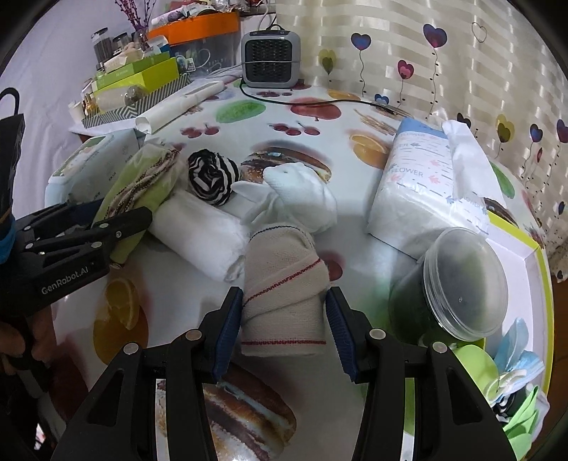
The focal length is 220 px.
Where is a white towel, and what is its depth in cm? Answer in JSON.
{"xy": [204, 234], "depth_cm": 14.8}
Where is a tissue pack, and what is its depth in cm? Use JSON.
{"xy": [415, 204], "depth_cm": 12.0}
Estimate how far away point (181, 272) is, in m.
0.15
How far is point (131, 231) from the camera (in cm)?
13.3
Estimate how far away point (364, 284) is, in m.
0.15
